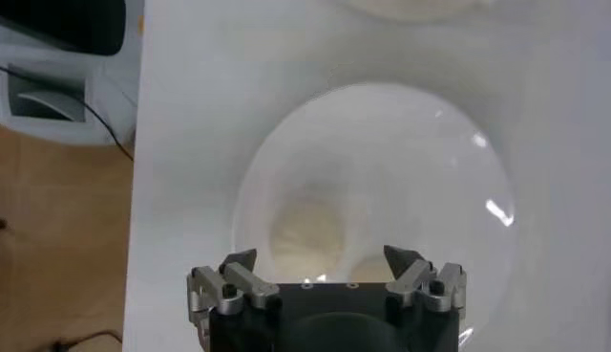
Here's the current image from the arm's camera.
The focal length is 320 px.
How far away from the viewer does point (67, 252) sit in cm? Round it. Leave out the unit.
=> 101
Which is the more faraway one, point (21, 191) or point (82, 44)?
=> point (21, 191)
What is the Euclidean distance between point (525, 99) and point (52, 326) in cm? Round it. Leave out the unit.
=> 139
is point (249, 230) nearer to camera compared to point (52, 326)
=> yes
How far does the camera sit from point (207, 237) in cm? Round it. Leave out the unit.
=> 33
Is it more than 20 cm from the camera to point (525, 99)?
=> yes
